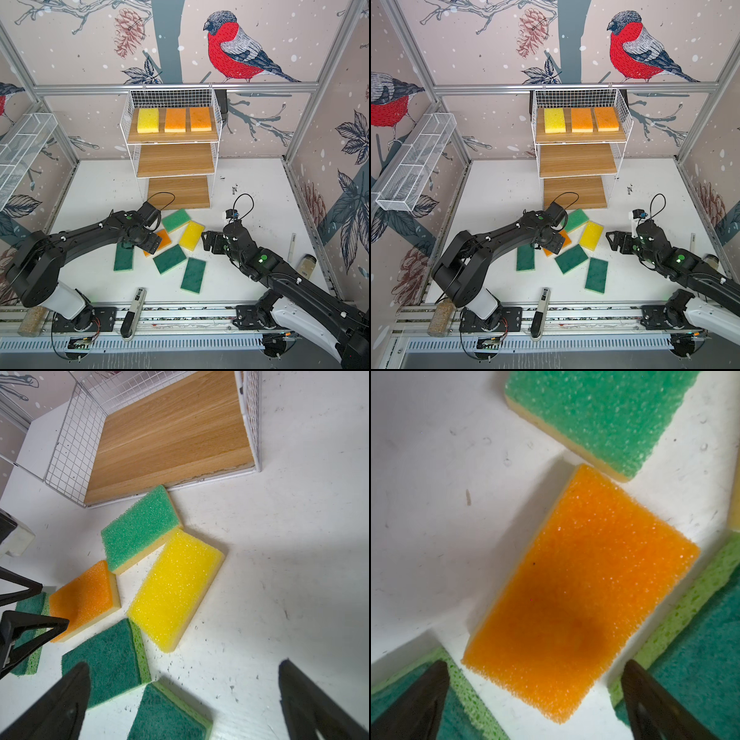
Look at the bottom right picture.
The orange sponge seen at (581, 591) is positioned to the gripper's right.
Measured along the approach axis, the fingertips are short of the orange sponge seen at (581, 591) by 24 millimetres.
